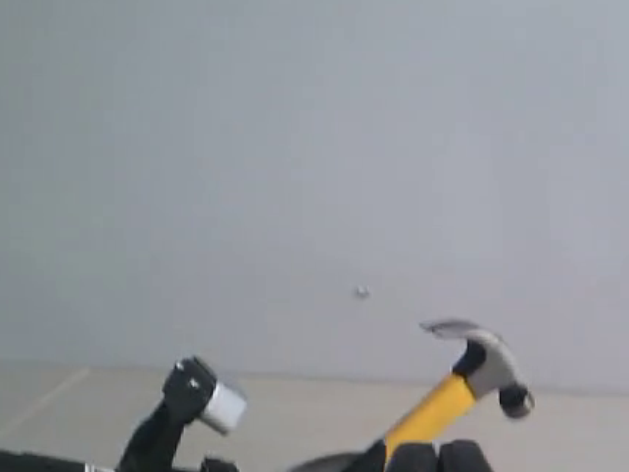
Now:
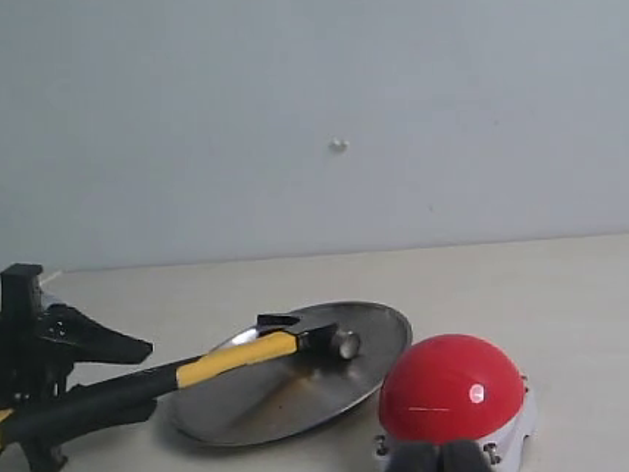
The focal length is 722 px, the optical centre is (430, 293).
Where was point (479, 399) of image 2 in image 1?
out of view
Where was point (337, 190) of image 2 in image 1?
[358, 327]
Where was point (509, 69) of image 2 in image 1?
[519, 251]
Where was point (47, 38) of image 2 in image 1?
[100, 178]
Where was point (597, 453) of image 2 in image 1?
out of view
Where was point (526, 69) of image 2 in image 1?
[534, 253]
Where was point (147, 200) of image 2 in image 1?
[180, 317]
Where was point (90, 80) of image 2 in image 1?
[137, 215]
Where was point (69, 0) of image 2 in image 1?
[124, 151]
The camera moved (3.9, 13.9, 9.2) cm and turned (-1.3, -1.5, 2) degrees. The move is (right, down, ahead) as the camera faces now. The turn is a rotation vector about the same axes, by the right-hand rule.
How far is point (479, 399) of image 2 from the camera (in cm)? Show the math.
Match in image 1: out of view, so can't triangulate
Depth ≈ 40.1 cm
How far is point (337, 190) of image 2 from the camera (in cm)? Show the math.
Match in image 1: (358, 327)
Lens distortion: small
Without the rotation = (358, 327) rotated by (1.3, 1.5, -2) degrees = (378, 313)
Parallax in y = 313 − 190 = 123 px
Pixels from centre = 313 − 293 = 20 px
Depth = (focal length × move down − pixels from centre × move ahead) / parallax = (722 × 13.9 − 20 × 9.2) / 123 = (10035.8 − 184) / 123 = 9851.8 / 123 = 80.1 cm
